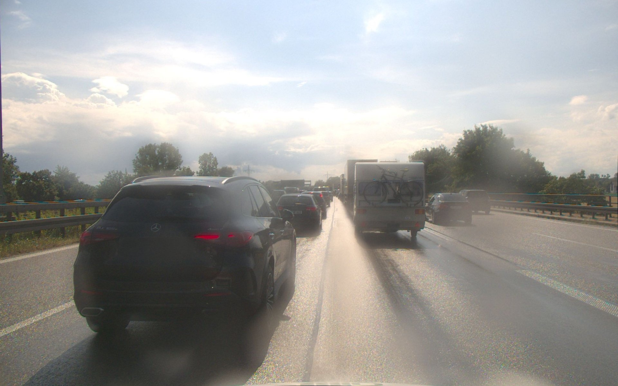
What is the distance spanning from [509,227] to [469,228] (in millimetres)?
1759

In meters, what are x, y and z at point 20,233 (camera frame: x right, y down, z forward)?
(-7.62, 1.07, 13.47)

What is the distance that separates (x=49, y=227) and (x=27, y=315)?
9524 mm

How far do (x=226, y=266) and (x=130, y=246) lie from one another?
861 millimetres

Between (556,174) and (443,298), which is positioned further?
(556,174)

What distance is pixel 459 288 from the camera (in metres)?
7.94

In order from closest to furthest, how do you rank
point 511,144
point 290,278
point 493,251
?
point 290,278, point 493,251, point 511,144

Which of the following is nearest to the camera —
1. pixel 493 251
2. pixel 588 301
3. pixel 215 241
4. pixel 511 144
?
pixel 215 241

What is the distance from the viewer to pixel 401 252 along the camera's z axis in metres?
12.8

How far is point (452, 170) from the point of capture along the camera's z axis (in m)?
74.5

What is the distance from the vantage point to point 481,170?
6683cm

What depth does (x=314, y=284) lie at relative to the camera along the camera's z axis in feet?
28.0

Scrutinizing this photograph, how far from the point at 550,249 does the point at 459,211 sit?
32.5 feet

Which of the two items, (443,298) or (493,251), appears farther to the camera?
(493,251)

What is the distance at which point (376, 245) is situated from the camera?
16.0 m

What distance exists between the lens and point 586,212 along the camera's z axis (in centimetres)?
3013

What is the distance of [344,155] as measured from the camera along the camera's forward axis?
143 feet

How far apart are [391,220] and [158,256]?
39.2 ft

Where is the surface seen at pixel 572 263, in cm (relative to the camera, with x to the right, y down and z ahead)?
(543, 147, 1090)

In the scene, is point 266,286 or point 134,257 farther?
point 266,286

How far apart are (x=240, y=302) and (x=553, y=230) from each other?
58.9ft

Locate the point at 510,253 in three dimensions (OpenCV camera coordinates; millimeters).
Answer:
(4817, 1488, 12731)

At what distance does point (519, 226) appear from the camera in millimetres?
22190
